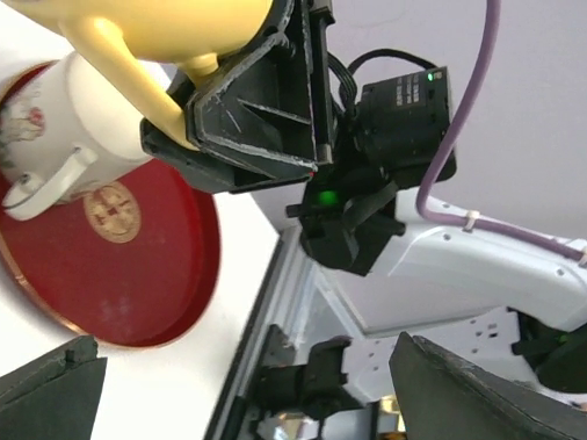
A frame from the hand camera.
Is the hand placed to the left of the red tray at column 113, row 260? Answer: No.
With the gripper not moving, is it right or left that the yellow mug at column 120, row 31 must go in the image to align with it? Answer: Right.
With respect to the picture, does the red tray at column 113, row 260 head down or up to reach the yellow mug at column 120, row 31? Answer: Up.
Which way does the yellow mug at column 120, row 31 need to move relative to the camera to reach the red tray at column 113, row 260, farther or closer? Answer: Farther.
